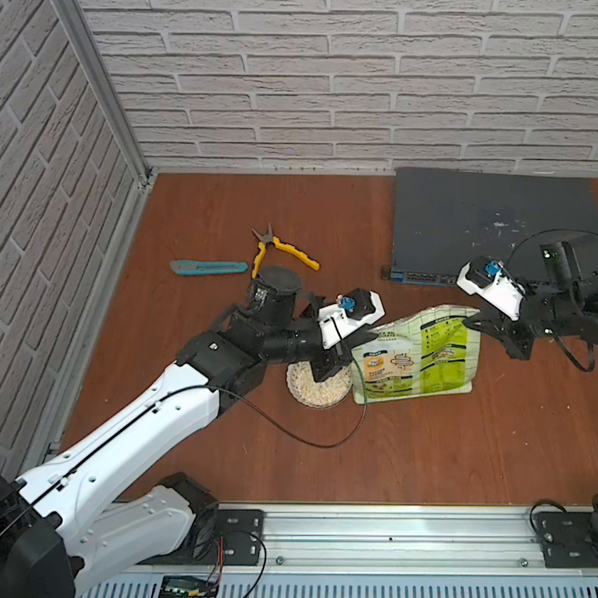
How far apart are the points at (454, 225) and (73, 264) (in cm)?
76.2
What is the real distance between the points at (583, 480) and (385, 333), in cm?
41.1
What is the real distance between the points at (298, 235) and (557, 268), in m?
0.62
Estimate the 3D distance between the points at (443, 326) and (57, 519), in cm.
52.1
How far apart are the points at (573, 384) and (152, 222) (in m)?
0.93
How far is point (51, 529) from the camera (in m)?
0.40
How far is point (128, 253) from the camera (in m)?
1.10
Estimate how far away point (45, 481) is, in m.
0.43
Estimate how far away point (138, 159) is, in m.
1.21
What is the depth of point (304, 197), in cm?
119.3
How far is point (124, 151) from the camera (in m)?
1.19
